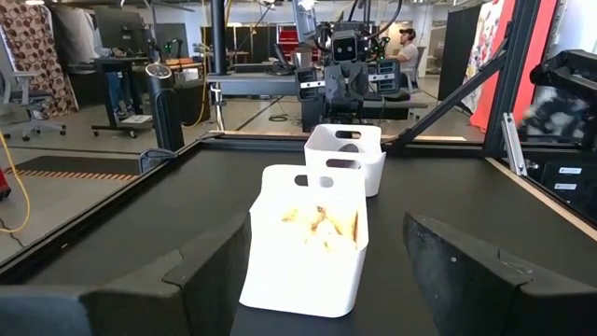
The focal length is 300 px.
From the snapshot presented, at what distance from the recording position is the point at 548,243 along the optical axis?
0.402m

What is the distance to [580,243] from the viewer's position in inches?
15.80

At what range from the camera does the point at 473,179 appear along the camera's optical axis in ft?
1.945

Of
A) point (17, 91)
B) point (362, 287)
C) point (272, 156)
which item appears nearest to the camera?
point (362, 287)

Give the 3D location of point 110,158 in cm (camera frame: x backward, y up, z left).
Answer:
(-307.4, 13.6, 195.3)

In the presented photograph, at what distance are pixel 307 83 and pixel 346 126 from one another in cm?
15.5

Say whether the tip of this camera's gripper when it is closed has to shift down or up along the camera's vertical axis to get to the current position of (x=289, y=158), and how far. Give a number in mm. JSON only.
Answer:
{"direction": "up", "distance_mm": 50}

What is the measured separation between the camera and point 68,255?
0.373m

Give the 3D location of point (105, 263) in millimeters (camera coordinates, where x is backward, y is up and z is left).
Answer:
(-360, -111, 235)

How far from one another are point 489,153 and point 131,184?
2.513ft

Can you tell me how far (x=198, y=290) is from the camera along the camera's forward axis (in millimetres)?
65

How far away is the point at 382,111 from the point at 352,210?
71.7 centimetres

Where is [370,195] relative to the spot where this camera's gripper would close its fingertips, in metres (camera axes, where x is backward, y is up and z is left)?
(-0.419, -0.023, -0.112)

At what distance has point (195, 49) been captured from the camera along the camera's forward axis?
14.633 ft

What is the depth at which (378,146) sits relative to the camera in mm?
617

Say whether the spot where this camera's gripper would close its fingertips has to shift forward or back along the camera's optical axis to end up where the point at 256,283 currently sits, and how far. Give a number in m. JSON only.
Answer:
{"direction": "forward", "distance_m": 0.177}

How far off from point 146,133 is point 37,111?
1467 mm

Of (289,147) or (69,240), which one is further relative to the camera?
(289,147)

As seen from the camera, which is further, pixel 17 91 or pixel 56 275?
pixel 17 91

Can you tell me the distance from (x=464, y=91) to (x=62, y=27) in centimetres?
489.0

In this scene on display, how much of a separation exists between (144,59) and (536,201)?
409.1 cm

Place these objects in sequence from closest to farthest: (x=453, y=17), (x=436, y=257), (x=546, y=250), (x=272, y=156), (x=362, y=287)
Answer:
(x=436, y=257)
(x=362, y=287)
(x=546, y=250)
(x=272, y=156)
(x=453, y=17)

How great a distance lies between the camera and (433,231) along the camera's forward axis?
86mm

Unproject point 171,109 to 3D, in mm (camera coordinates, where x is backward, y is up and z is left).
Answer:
(-1524, 313, 657)

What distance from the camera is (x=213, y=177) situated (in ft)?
1.993

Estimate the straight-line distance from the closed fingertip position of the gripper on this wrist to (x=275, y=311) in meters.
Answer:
0.228

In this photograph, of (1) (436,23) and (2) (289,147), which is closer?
(2) (289,147)
